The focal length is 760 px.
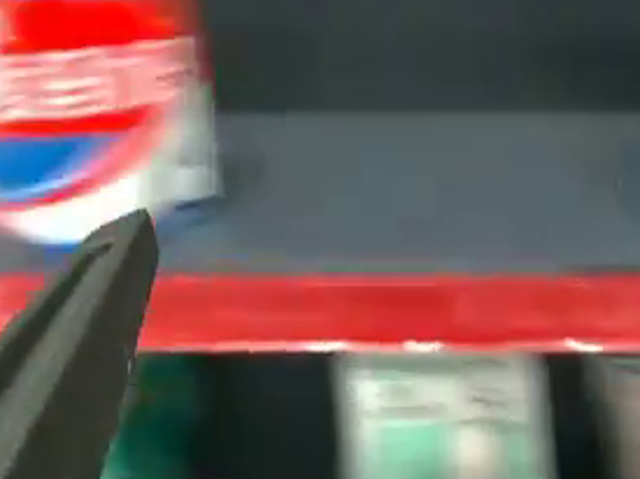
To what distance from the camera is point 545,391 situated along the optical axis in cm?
76.1

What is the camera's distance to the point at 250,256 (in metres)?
0.378

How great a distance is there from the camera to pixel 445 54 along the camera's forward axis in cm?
51.8

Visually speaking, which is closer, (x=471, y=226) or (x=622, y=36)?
(x=471, y=226)

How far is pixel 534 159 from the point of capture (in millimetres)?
428

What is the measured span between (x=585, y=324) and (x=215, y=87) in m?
0.278

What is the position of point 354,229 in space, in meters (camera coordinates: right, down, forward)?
(0.019, -0.004, 0.390)

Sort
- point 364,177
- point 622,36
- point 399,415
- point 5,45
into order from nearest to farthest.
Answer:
point 5,45, point 364,177, point 622,36, point 399,415

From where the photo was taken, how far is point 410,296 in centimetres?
36.6

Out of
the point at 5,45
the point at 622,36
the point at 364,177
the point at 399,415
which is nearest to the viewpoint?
the point at 5,45

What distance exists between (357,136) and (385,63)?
83 mm

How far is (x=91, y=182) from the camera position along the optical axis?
1.168 feet

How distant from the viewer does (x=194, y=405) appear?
2.399 feet

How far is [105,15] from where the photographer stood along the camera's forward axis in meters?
0.317

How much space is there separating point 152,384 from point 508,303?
0.363 m

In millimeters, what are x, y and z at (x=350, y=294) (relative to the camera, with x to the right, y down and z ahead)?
(16, 27, 369)

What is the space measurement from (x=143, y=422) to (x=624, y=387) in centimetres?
44.3

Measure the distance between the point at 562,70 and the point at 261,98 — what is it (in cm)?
19.5

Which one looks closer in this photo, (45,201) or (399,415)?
(45,201)

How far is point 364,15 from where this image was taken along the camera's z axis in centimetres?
56.2

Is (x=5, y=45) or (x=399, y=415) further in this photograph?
(x=399, y=415)

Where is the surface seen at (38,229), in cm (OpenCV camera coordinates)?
(-12.9, -0.4, 37.3)

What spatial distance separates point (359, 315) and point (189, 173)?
0.106 m
